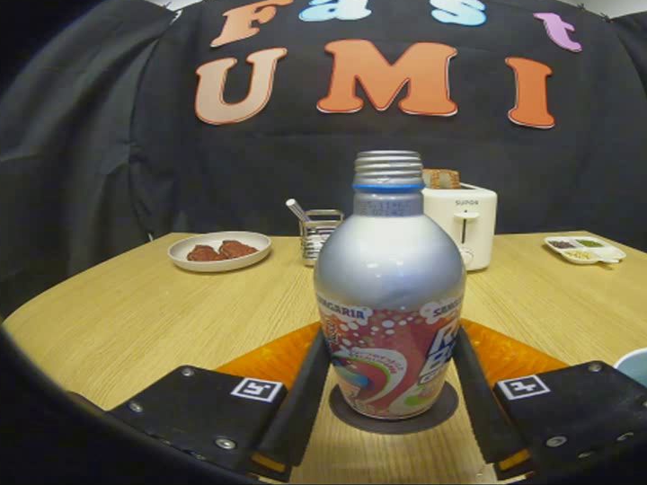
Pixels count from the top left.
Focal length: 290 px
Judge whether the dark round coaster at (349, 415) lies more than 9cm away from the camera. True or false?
true
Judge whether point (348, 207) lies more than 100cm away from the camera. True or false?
false
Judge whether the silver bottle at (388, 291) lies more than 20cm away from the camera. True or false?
false
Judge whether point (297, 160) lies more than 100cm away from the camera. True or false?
false
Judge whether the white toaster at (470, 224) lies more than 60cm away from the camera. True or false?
false
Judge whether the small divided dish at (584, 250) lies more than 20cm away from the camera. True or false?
true
